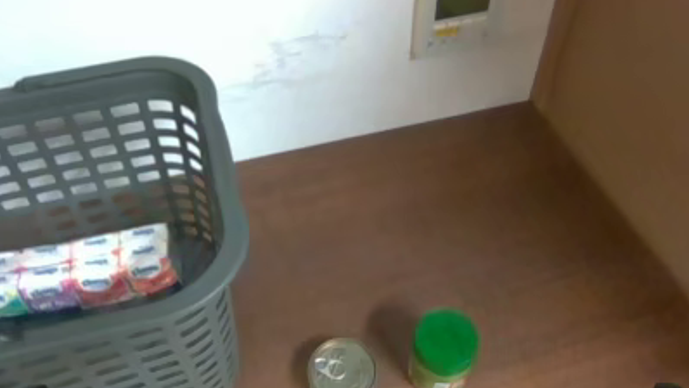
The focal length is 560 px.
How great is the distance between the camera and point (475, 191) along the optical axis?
0.816 m

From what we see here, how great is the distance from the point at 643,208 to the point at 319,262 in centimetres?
44.0

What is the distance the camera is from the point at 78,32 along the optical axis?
0.650 meters

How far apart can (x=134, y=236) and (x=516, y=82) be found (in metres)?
0.625

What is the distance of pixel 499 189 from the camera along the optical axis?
816 mm

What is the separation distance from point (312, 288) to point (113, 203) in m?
0.257

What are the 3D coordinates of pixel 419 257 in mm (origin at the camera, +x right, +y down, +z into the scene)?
(100, 84, 738)

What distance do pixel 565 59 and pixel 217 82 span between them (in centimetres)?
51.3

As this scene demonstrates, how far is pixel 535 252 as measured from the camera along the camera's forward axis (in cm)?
74.2

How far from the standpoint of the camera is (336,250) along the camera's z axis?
29.34 inches

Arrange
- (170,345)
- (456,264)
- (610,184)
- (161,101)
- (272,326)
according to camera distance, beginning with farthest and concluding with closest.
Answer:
(610,184)
(456,264)
(272,326)
(161,101)
(170,345)

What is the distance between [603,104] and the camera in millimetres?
780

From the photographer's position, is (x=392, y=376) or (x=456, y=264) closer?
(x=392, y=376)

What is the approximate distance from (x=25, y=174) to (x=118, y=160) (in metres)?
0.094

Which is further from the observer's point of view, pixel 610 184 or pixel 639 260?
pixel 610 184

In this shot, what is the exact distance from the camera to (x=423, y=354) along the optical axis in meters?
0.566

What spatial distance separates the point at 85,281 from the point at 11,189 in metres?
0.127

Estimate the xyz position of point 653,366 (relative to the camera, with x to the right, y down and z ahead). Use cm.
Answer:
(35.8, 20.0, 63.6)

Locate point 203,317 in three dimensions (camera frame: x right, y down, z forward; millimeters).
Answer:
(-103, 91, 411)

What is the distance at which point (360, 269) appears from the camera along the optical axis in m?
0.726

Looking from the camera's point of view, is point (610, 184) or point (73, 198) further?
point (610, 184)

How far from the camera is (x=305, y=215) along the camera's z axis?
78.4 cm

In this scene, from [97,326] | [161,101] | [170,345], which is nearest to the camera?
[97,326]
